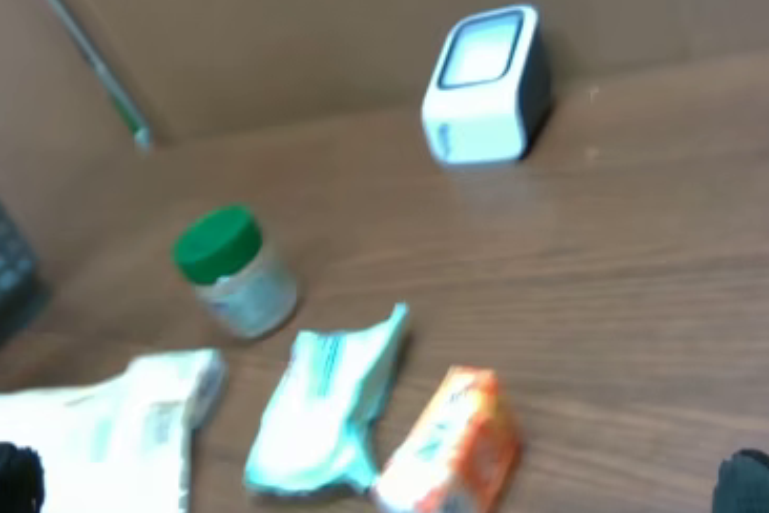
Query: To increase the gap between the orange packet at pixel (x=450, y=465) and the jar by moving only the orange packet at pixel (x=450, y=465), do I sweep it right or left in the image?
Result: right
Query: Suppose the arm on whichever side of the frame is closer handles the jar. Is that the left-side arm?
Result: yes
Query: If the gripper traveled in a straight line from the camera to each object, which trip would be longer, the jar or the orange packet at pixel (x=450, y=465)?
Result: the jar
